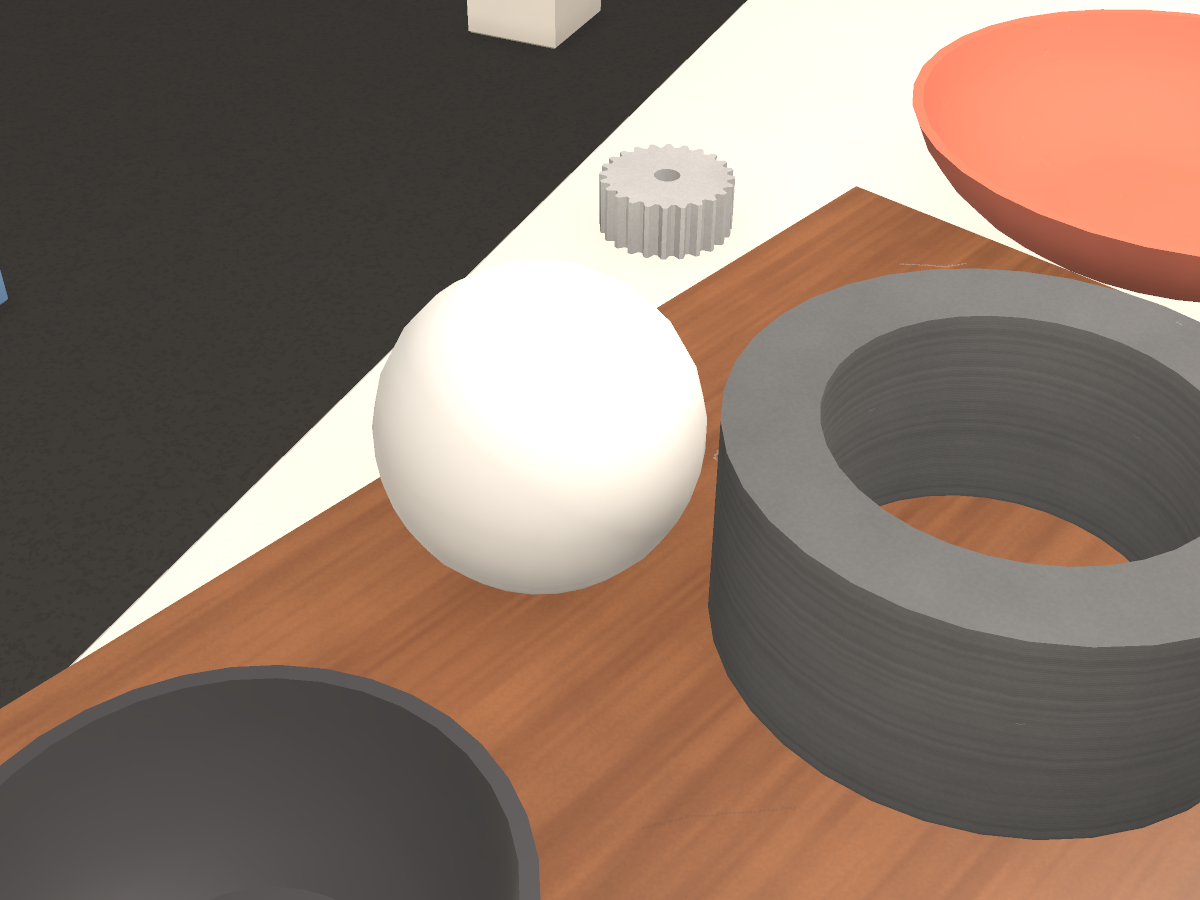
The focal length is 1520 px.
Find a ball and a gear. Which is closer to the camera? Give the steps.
Ball: at (539, 426), depth ≈ 27.2 cm
Gear: at (666, 201), depth ≈ 41.5 cm
Depths: 27.2 < 41.5
Closer: ball
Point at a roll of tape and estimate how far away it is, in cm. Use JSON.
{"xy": [939, 626], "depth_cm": 24.3}
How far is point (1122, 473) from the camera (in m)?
0.318
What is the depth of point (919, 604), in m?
0.245
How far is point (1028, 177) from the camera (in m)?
0.451
